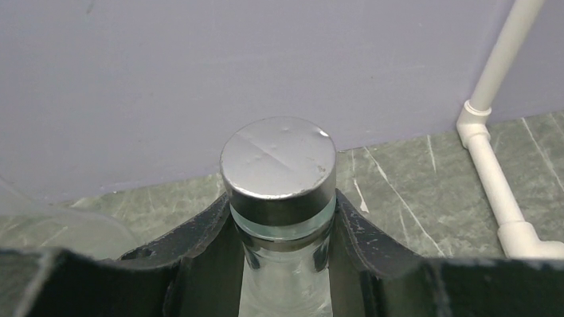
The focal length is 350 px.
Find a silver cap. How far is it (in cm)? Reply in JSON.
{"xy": [278, 156], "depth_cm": 9.7}
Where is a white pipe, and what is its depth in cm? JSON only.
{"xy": [534, 2], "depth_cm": 32.9}
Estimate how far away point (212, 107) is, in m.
0.371
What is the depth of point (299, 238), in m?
0.105
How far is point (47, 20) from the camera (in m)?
0.279
